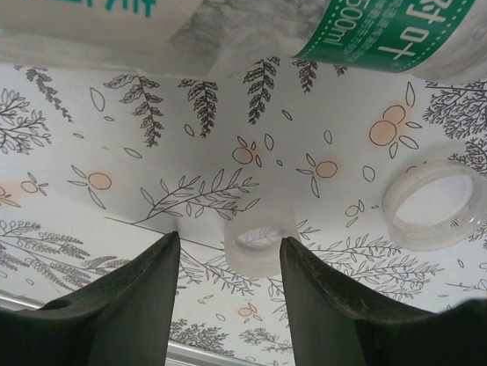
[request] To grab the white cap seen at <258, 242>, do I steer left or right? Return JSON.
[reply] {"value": "right"}
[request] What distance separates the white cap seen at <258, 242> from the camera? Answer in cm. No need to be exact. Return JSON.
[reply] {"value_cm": 15}
